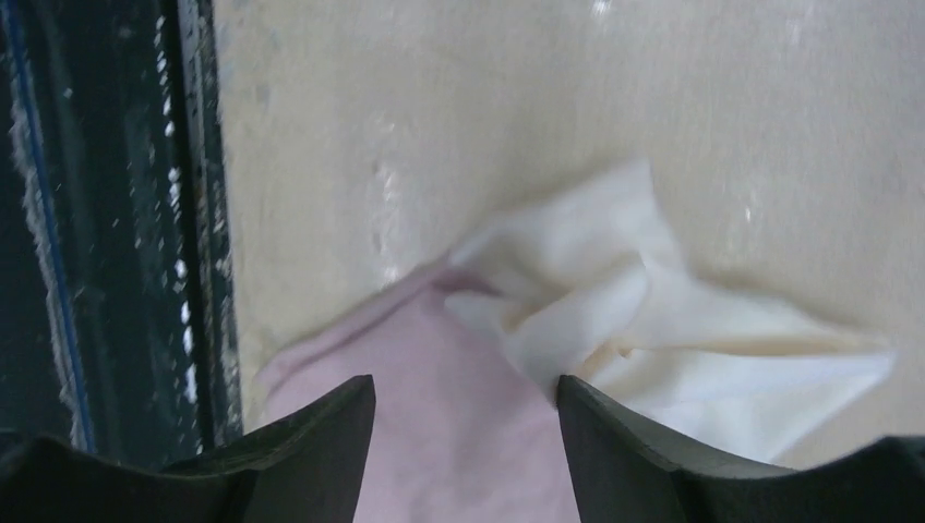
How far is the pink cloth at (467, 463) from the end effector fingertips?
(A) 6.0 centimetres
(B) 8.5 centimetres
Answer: (B) 8.5 centimetres
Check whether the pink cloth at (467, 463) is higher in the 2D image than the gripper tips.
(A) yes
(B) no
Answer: (B) no
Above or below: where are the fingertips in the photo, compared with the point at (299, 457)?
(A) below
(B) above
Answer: (B) above
